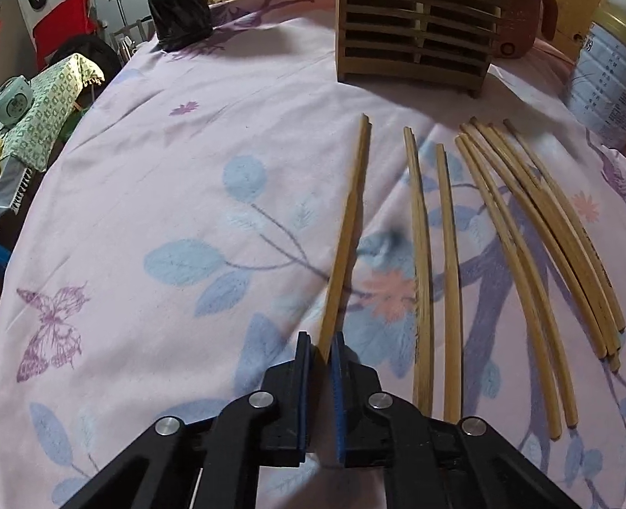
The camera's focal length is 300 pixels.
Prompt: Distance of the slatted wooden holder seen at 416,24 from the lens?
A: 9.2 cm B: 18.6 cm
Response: B: 18.6 cm

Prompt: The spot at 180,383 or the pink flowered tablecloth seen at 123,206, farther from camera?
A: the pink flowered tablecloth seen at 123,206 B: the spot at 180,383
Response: A: the pink flowered tablecloth seen at 123,206

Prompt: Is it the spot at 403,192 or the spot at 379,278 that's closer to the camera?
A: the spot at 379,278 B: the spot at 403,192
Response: A: the spot at 379,278

